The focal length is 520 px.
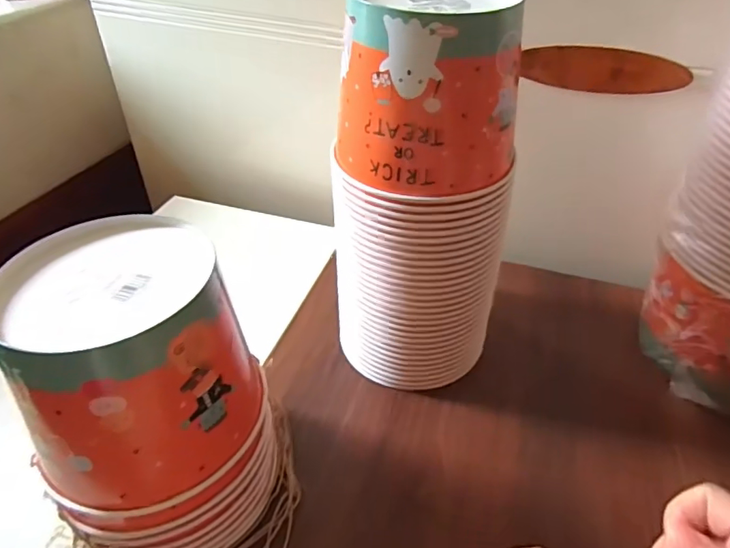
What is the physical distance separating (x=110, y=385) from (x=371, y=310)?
0.248 meters

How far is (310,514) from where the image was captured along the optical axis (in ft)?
1.484

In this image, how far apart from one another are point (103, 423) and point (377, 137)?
254 mm

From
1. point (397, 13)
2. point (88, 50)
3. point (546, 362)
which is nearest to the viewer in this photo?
point (397, 13)

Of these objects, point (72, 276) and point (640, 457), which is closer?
point (72, 276)

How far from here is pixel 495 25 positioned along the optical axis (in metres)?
0.350

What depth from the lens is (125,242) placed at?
37.6 cm

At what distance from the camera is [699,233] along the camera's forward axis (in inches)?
17.73

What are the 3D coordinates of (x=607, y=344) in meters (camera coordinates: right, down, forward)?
(0.277, 0.079, 0.585)

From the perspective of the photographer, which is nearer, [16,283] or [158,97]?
[16,283]

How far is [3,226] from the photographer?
2.838 ft

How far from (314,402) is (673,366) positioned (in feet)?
1.241

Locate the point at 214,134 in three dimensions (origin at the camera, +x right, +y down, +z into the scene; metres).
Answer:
(-0.278, -0.262, 0.967)

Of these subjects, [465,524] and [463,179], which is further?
[465,524]

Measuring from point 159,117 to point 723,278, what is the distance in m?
0.874

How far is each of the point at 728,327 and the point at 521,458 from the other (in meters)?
0.231

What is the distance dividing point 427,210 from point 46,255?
26.6cm

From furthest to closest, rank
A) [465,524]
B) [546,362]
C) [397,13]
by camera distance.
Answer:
1. [546,362]
2. [465,524]
3. [397,13]

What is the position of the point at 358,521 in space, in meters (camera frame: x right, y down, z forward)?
(-0.004, 0.203, 0.452)

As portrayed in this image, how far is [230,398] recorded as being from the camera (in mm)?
372

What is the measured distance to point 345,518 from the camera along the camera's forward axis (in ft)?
1.484

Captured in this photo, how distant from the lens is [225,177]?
1015 mm

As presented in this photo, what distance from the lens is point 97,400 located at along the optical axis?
31.0 centimetres
